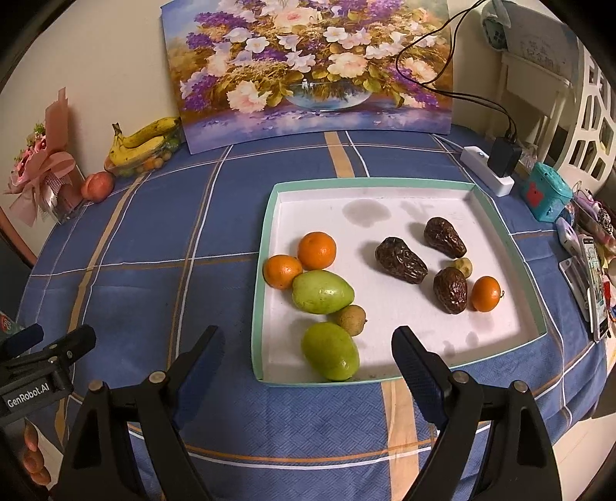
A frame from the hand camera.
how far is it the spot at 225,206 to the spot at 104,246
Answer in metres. about 0.250 metres
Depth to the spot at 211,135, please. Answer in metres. about 0.409 metres
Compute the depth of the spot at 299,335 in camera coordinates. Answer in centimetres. about 20.3 centimetres
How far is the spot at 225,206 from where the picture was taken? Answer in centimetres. about 31.2 centimetres
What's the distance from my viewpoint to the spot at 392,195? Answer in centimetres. about 29.1 centimetres
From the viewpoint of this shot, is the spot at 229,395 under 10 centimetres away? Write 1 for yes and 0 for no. 0
